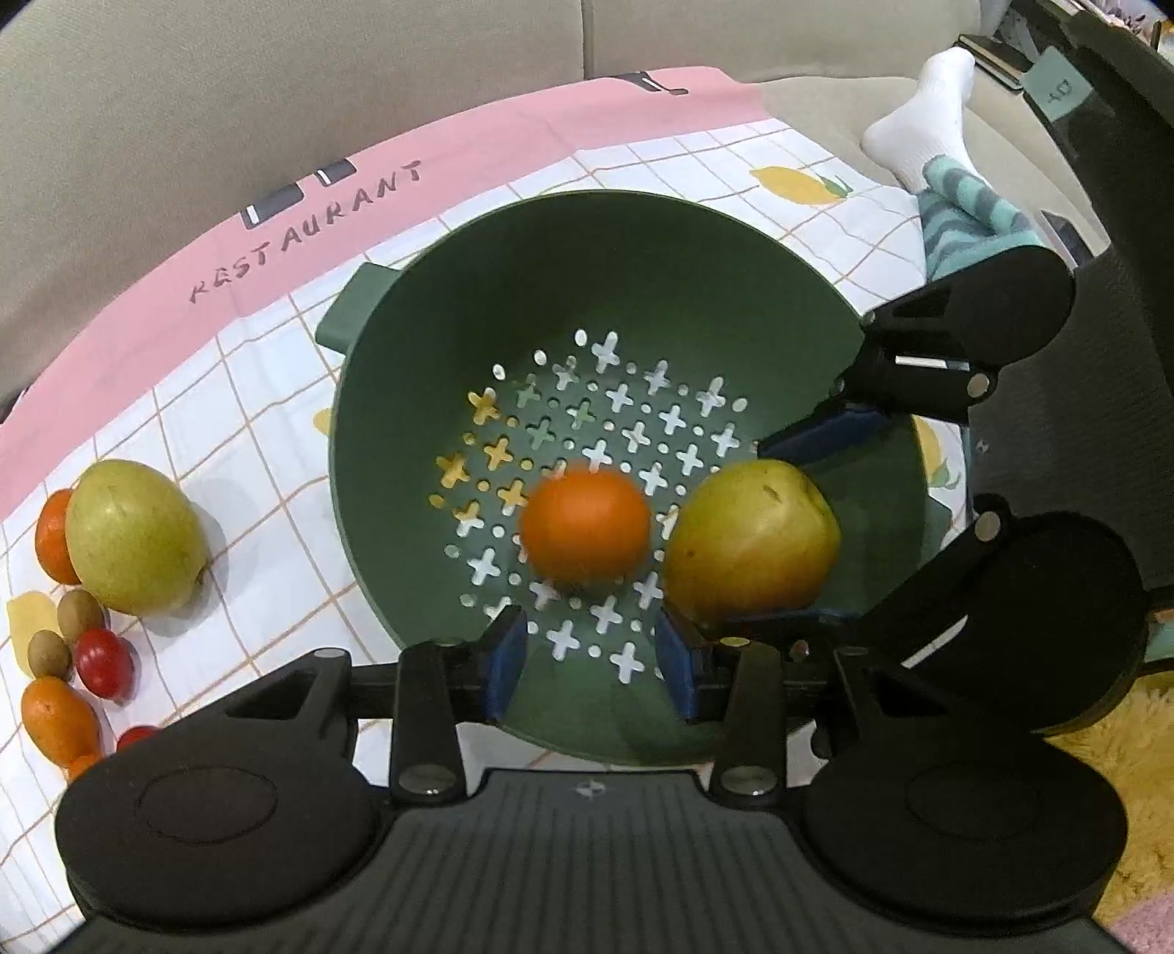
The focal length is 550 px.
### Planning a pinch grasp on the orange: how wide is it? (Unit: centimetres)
approximately 4.3 cm

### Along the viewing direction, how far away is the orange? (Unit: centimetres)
approximately 17.3 cm

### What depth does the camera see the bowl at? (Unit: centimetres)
approximately 21.0 cm

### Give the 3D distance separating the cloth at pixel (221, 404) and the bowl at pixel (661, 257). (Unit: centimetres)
approximately 21.9 cm

